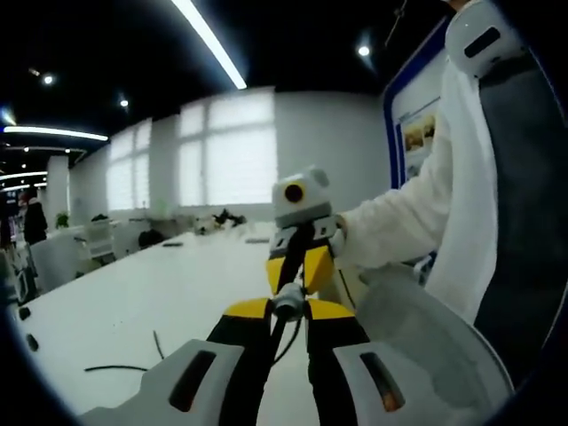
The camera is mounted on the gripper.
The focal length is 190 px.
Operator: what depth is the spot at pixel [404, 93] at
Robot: Roughly 152.6 cm.
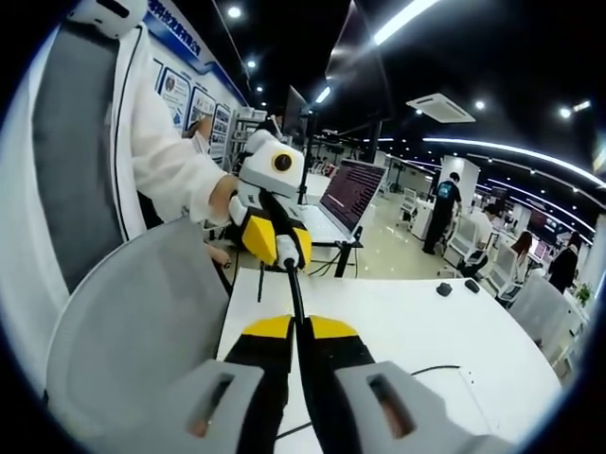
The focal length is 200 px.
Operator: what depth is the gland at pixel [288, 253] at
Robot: Roughly 16.1 cm.
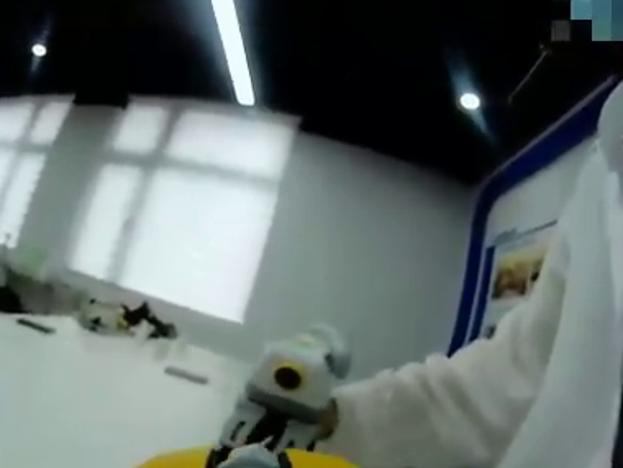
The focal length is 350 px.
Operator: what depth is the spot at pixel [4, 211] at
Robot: Roughly 240.1 cm.
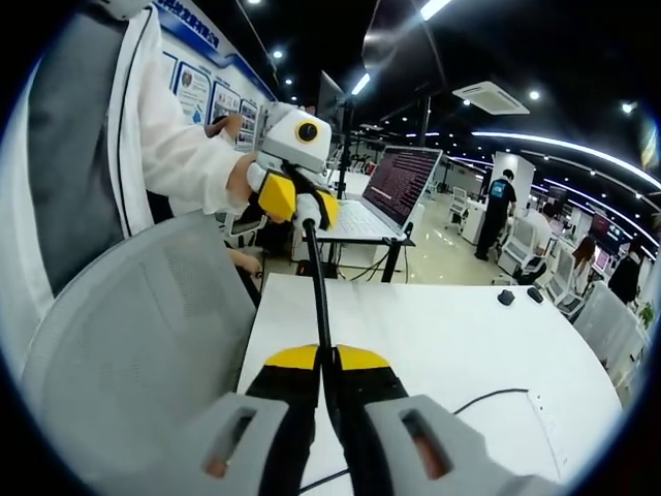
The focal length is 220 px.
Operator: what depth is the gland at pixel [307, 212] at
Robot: Roughly 14.8 cm.
